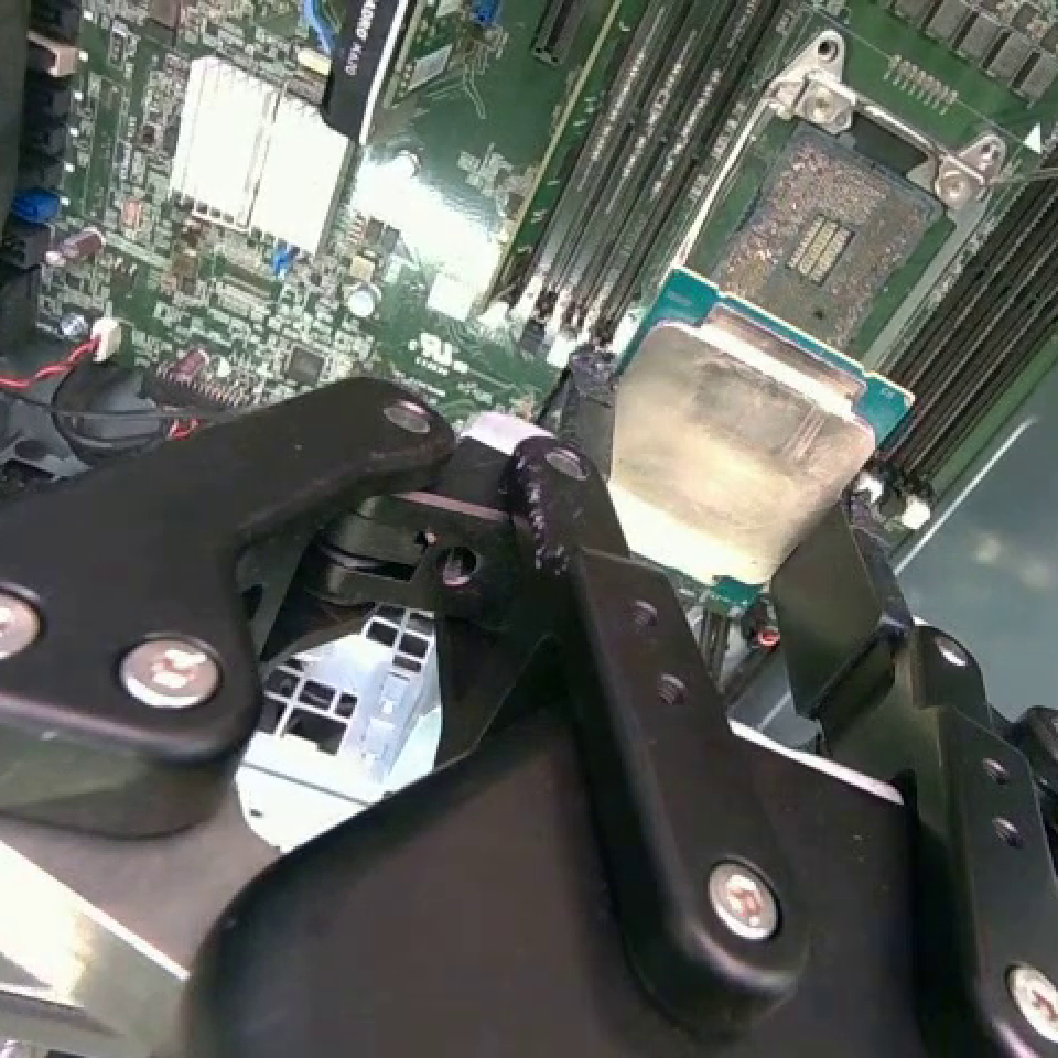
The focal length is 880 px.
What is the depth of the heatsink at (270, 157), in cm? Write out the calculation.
Physical size ~ 4.4 cm
Endpoints: (182, 130), (339, 179)
Size in the image = sqrt((339 - 182)**2 + (179 - 130)**2) = 164 px
Distance = focal length * physical size / size in the image = 880 * 4.4 / 164 = 23.6 cm
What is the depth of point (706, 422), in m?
0.140
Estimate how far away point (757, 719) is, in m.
0.385
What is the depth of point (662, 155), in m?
0.251
